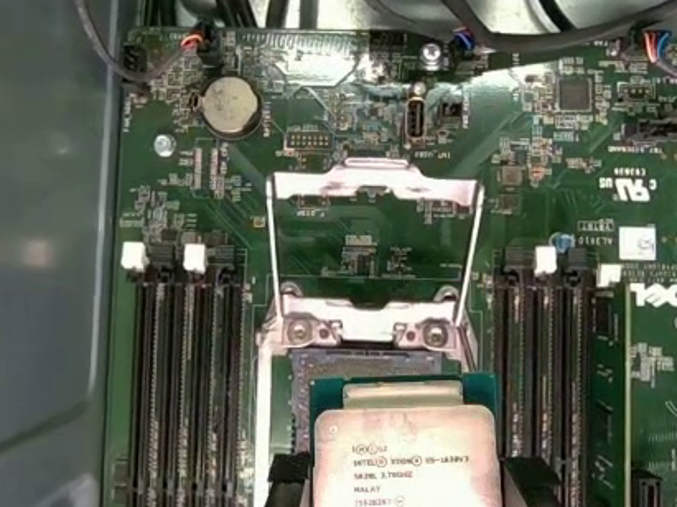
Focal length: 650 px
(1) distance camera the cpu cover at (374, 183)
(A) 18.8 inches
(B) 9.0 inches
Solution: (B)
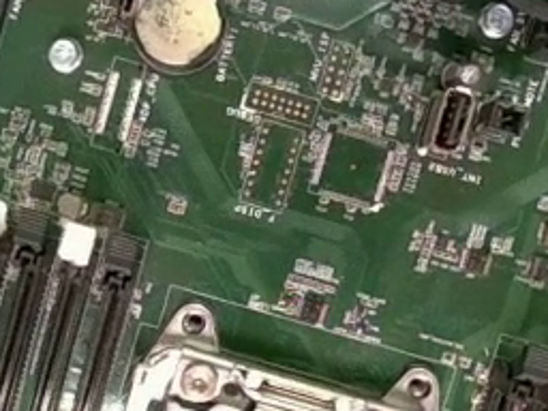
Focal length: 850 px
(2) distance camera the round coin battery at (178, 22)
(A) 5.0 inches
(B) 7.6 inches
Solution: (B)
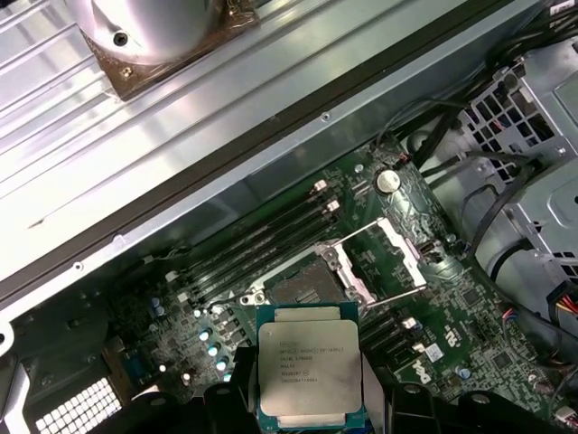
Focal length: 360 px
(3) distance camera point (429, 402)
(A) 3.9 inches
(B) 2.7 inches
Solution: (A)
